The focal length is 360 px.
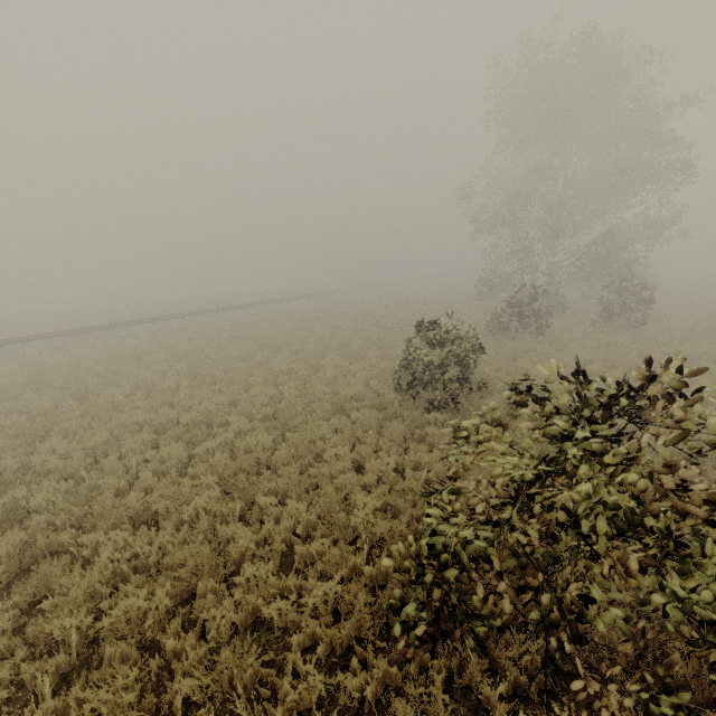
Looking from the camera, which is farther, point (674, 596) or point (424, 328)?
point (424, 328)

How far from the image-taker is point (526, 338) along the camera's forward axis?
723 inches

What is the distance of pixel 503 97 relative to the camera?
27219 mm

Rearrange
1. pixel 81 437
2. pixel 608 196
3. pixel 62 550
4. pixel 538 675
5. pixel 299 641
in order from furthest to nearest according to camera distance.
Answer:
pixel 608 196 > pixel 81 437 > pixel 62 550 > pixel 299 641 > pixel 538 675

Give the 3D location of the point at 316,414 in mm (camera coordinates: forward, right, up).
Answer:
(11039, -1294, -1742)

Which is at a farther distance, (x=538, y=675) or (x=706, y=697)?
(x=538, y=675)

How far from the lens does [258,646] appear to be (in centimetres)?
469

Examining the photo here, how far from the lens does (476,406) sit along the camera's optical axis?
423 inches

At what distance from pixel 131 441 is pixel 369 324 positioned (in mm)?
16443

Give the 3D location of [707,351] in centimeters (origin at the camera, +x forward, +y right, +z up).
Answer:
(1534, 1498, 26)

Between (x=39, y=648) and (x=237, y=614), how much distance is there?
8.31ft

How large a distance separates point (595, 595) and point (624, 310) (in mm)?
21902

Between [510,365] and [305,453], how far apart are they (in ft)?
33.1

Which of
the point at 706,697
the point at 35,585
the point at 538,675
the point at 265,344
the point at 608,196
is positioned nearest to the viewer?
the point at 706,697

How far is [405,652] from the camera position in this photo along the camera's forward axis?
173 inches

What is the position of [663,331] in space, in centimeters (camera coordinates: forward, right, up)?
(1925, 1645, 141)

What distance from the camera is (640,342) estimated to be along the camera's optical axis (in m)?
16.4

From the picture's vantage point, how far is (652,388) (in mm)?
3271

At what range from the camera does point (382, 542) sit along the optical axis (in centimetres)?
633

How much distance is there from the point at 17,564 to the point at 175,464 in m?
3.03

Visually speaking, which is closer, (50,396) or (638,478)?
(638,478)
